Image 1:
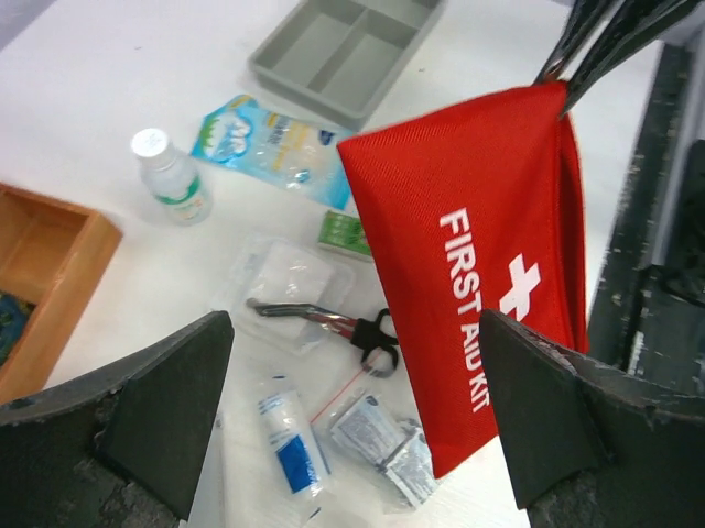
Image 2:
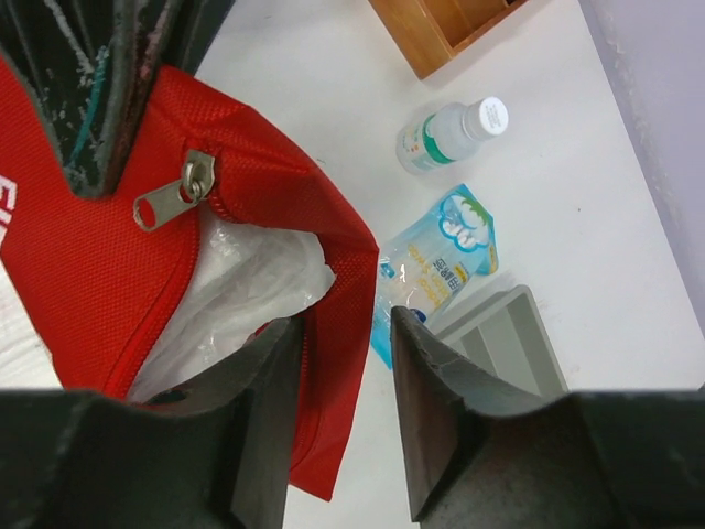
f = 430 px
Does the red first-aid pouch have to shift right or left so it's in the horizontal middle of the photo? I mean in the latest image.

right

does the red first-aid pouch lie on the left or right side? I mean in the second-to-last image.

right

